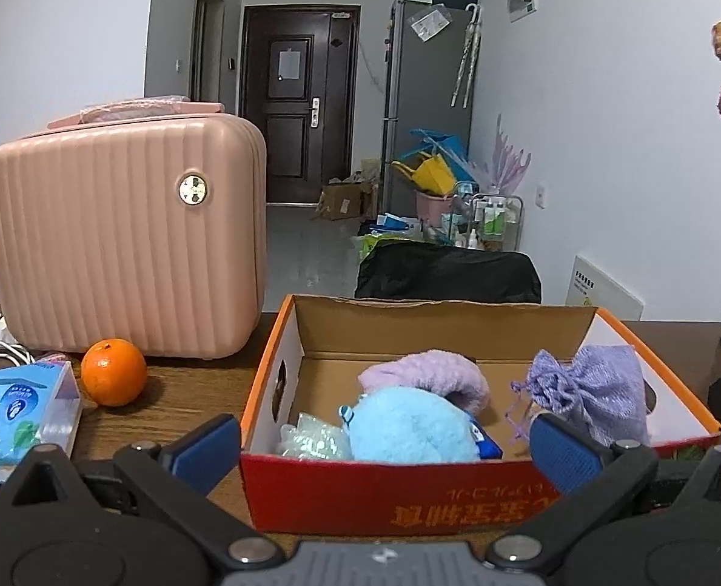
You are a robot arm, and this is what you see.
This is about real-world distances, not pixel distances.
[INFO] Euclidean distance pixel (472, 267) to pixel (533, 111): 3 feet
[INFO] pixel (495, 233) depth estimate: 6 feet
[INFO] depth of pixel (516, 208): 6 feet
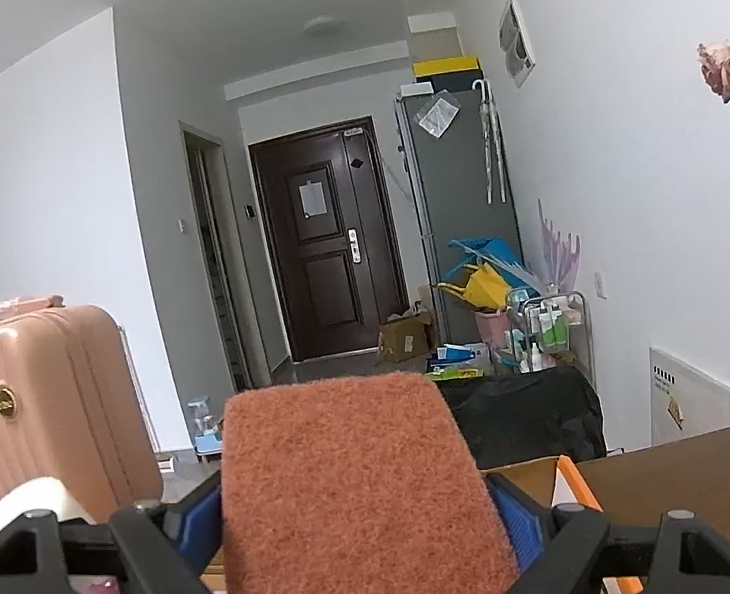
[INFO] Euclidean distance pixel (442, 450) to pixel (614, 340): 5 feet
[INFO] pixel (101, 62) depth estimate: 8 feet
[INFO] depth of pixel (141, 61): 9 feet
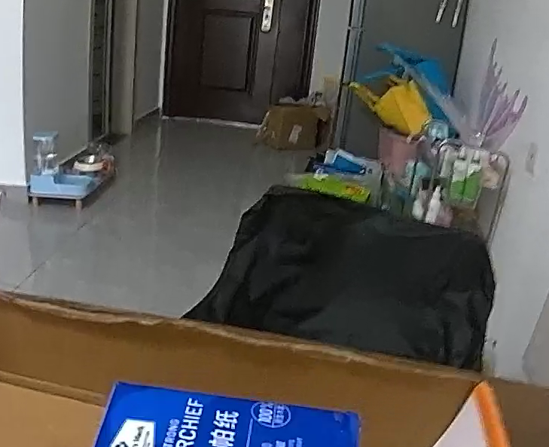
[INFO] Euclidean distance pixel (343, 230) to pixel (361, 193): 5 feet
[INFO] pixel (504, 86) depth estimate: 6 feet
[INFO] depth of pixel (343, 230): 3 feet
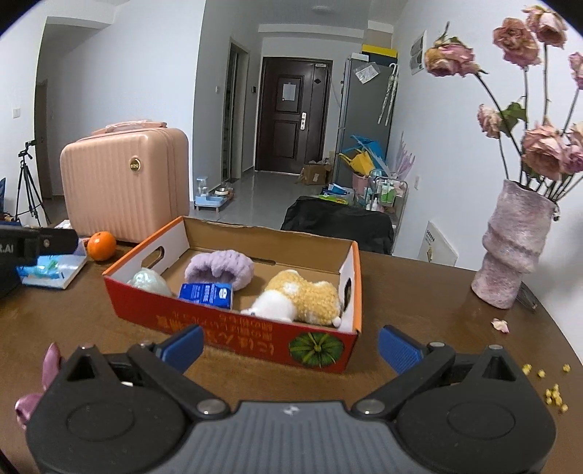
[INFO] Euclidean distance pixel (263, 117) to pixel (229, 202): 7 feet
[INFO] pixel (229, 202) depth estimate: 10 feet
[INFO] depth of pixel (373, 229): 4 feet
